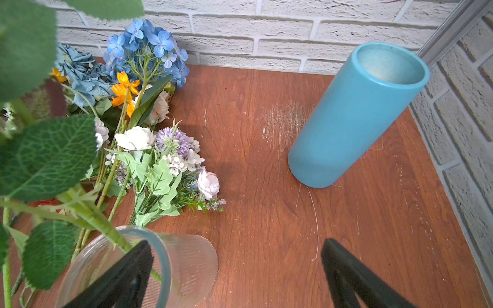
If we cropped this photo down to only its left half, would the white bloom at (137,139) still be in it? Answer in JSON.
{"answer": "yes"}
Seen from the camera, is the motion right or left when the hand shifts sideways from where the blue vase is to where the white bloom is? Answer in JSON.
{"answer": "left"}
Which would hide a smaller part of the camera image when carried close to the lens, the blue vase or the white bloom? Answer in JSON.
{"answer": "the white bloom"}
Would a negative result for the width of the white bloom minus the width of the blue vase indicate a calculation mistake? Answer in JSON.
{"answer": "no"}
